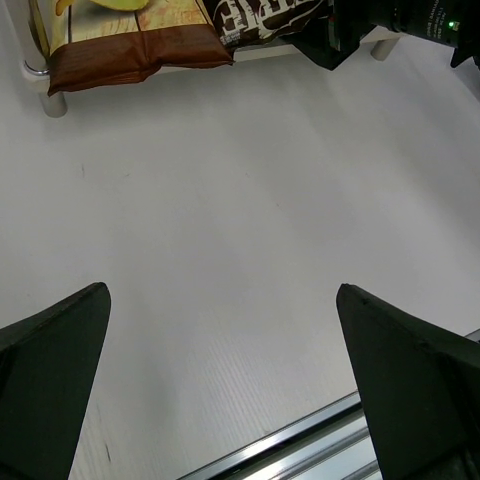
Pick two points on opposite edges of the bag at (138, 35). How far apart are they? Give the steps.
True size ≈ 14.9 cm
Edge pixels: (51, 48), (211, 25)
Apparent size = √((211 − 51)² + (48 − 25)²) = 162 px
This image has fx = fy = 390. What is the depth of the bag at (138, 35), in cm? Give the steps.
Depth = focal length × true size ÷ apparent size = 390 × 14.9 ÷ 162 = 35.9 cm
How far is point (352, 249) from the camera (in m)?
0.446
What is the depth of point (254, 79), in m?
0.509
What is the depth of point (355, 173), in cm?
48.6
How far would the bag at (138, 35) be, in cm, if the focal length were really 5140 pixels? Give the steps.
Depth = focal length × true size ÷ apparent size = 5140 × 14.9 ÷ 162 = 472.8 cm
